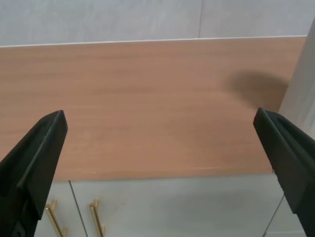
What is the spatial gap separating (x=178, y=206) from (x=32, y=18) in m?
0.736

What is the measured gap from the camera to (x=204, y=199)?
1.516 ft

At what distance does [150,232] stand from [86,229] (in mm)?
136

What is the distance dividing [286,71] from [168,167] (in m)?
0.486

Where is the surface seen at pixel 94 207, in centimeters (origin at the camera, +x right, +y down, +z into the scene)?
(-11.2, 15.8, 43.3)

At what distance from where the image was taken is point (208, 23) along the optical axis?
34.10 inches

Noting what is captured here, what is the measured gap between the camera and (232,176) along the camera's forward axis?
16.15 inches

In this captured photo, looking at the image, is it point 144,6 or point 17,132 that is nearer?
point 17,132

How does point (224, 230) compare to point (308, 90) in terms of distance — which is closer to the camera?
point (308, 90)

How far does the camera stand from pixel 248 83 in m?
0.637

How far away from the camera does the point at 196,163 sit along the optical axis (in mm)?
414

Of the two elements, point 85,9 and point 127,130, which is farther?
point 85,9

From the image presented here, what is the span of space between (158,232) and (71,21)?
0.690 meters

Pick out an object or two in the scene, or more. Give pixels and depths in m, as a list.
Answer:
- grey cabinet fronts [167, 220]: 0.501 m

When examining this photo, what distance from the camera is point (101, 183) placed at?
0.400 metres

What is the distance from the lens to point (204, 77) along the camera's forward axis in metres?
0.662

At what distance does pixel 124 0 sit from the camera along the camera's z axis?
0.793m

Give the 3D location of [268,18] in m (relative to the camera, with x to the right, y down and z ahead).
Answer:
(0.372, -0.335, 0.874)
